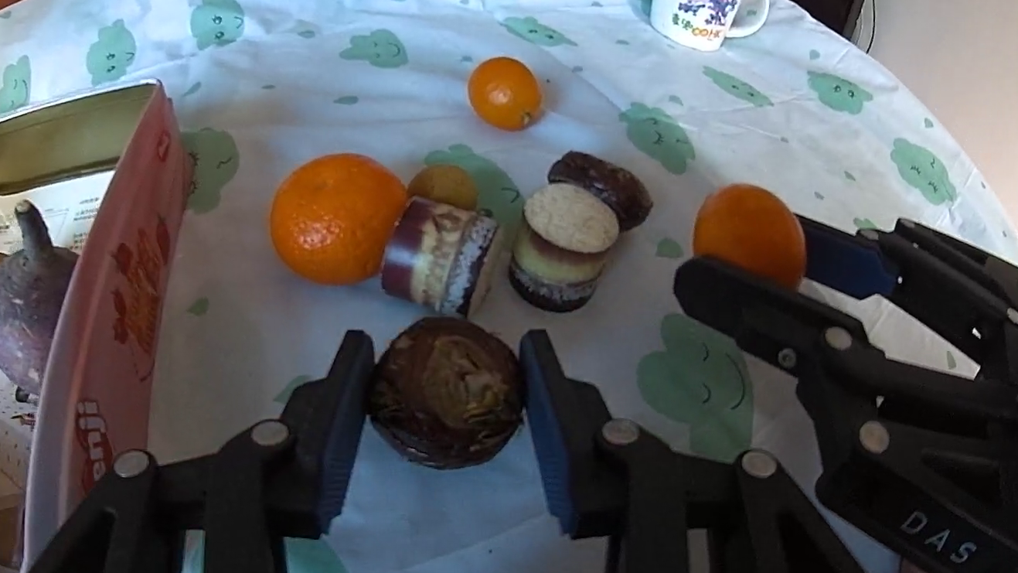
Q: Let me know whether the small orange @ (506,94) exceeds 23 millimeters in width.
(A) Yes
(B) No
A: (A)
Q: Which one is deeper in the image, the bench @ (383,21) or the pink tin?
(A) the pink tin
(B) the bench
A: (B)
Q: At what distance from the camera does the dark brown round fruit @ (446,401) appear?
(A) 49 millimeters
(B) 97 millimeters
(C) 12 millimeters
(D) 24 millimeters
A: (B)
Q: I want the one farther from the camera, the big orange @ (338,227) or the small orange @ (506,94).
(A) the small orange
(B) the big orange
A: (A)
